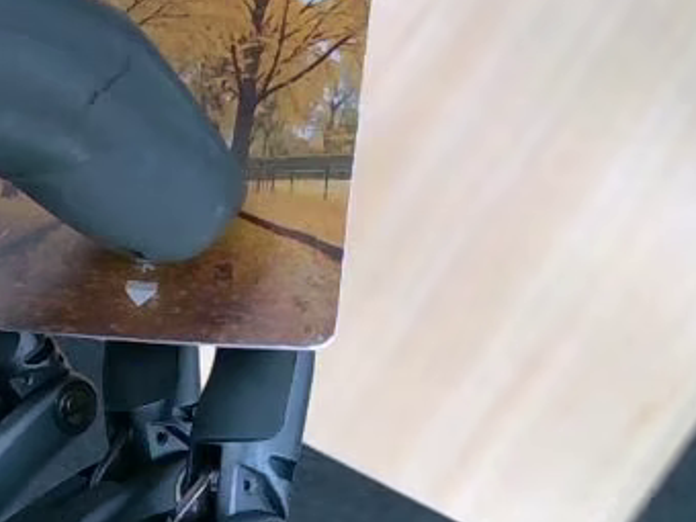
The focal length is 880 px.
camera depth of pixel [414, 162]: 371 millimeters
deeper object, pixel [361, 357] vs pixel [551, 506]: pixel [551, 506]
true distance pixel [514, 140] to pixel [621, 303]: 110 millimeters
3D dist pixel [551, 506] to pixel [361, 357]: 157 millimeters
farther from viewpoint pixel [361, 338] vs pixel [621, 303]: pixel [621, 303]
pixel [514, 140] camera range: 393 millimeters
